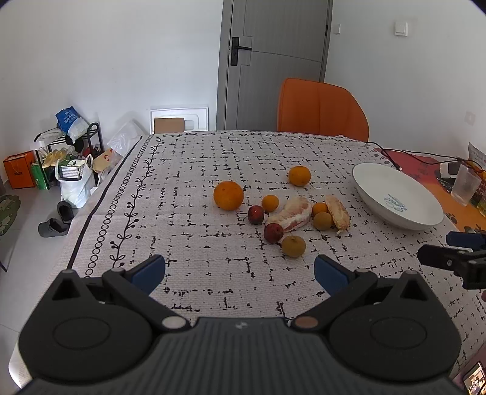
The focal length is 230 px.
If you had to point to where the white bowl located at (x=397, y=198) isn't, would you point left or right of centre?
A) left B) right
Answer:
A) left
Which vertical edge of the picture, left or right, is furthest from the rack located at (x=93, y=129)?
A) right B) left
Answer:
A) right
